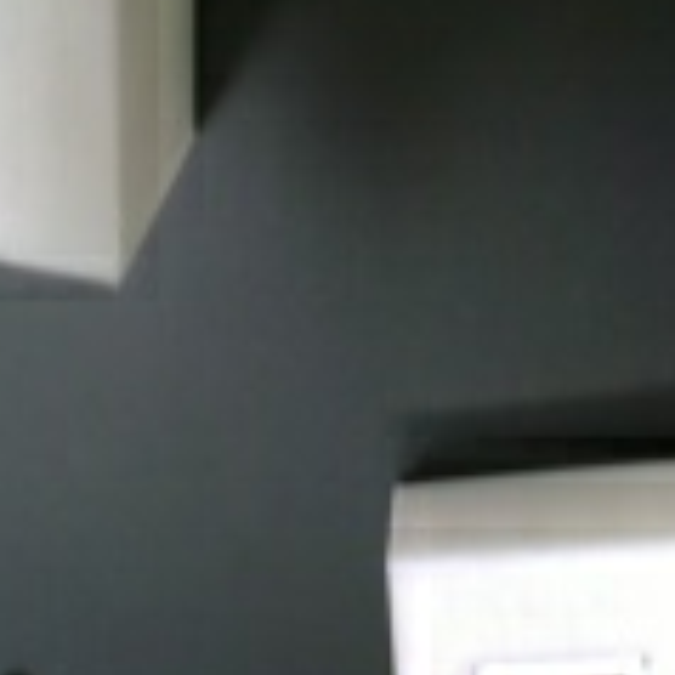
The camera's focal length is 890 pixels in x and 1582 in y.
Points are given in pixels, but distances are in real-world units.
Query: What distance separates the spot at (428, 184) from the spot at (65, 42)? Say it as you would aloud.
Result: five centimetres
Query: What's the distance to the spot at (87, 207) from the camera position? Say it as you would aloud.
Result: ten centimetres
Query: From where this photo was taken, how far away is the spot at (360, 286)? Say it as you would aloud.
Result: fourteen centimetres
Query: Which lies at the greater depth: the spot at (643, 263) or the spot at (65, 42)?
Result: the spot at (643, 263)
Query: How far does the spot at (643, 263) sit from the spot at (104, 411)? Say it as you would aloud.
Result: eight centimetres
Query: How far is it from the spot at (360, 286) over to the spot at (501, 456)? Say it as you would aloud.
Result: three centimetres
